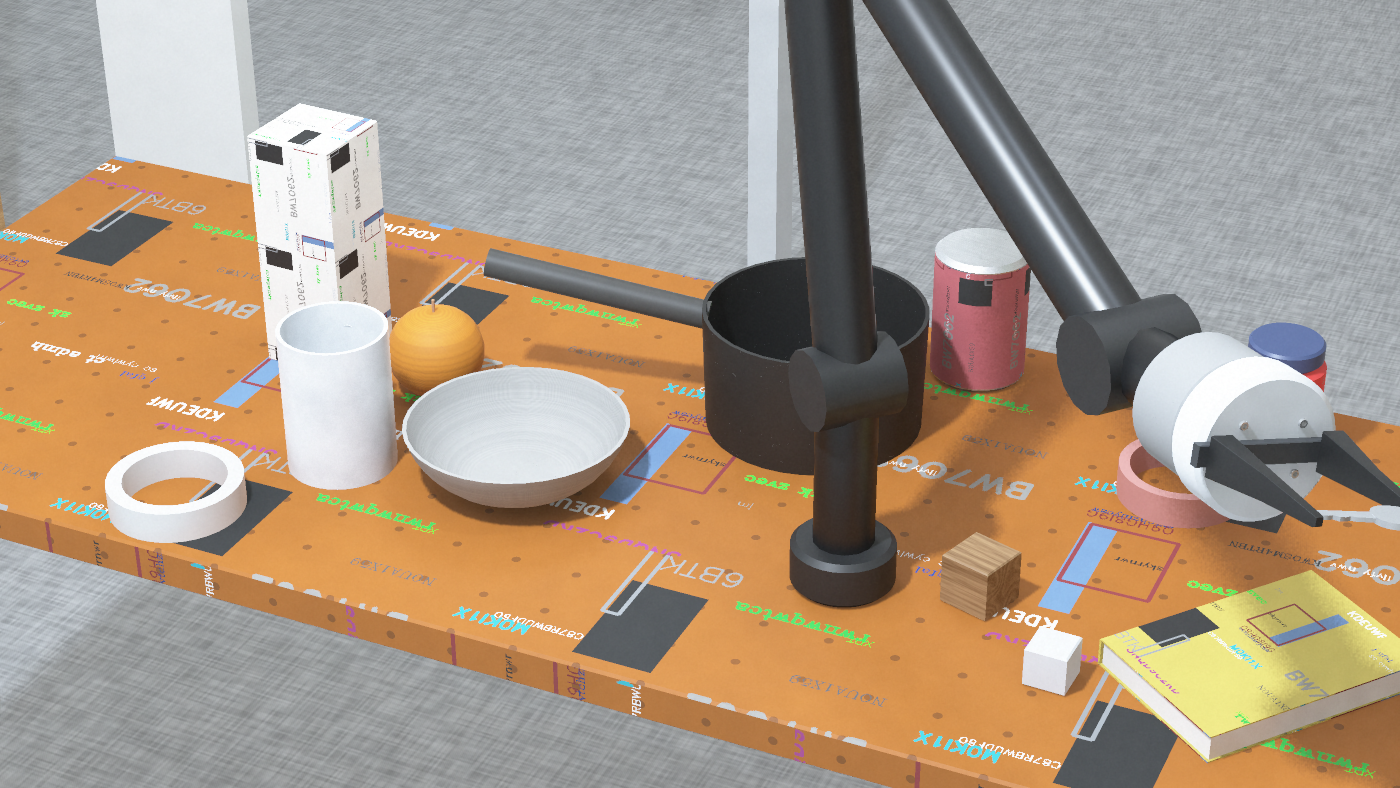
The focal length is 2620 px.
I'd like the distance from the camera to the bowl near column 516, row 435.
a. 1.97 m
b. 3.63 m
c. 6.72 m
Answer: a
Tell me the distance from the camera to the block near column 1052, row 660.
a. 2.65 m
b. 1.69 m
c. 1.07 m
d. 4.17 m
Answer: b
how far is the book near column 1256, row 664 from the block near column 1052, row 660 in real life
a. 0.52 m
b. 0.13 m
c. 0.26 m
Answer: b
Which object, the spot at column 989, row 372 or the book near column 1256, row 664, has more distance to the camera?
a. the book near column 1256, row 664
b. the spot at column 989, row 372
Answer: b
Which has more distance from the camera: the spot at column 774, row 694 or the spot at column 1336, row 169?
a. the spot at column 774, row 694
b. the spot at column 1336, row 169
Answer: b
How far away does the spot at column 808, row 681 sit from the point where this was shot?
a. 3.55 m
b. 1.71 m
c. 2.47 m
Answer: b
How much distance separates the camera from the spot at column 1255, row 657?
a. 0.97 m
b. 1.70 m
Answer: b
